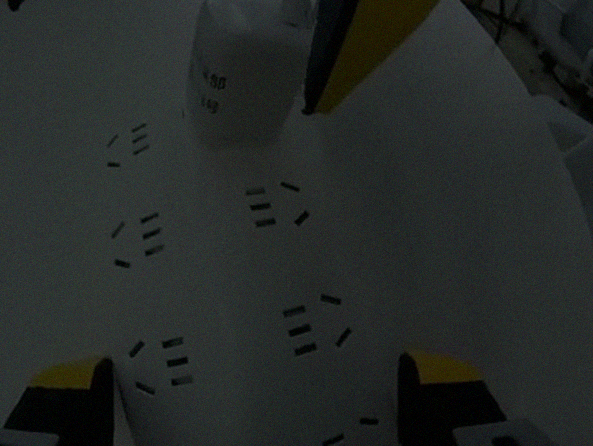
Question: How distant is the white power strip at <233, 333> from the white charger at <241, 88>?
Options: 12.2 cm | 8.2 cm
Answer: 8.2 cm

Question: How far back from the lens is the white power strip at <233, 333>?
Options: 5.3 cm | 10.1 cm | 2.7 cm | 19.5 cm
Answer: 10.1 cm

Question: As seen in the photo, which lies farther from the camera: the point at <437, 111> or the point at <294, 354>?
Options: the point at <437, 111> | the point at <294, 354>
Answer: the point at <437, 111>

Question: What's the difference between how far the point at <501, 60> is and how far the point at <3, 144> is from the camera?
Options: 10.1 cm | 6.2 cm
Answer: 10.1 cm

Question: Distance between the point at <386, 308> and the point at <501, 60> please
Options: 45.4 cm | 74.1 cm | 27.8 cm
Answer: 27.8 cm

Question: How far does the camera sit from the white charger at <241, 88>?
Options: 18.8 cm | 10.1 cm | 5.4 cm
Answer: 10.1 cm

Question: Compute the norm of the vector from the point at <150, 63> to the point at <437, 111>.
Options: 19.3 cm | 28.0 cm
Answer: 19.3 cm

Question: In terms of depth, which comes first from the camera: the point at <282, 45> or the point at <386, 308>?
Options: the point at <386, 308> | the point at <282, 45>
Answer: the point at <282, 45>

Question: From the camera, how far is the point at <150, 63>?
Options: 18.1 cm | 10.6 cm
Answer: 18.1 cm

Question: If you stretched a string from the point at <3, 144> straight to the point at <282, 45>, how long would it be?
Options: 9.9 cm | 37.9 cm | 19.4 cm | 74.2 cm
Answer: 19.4 cm

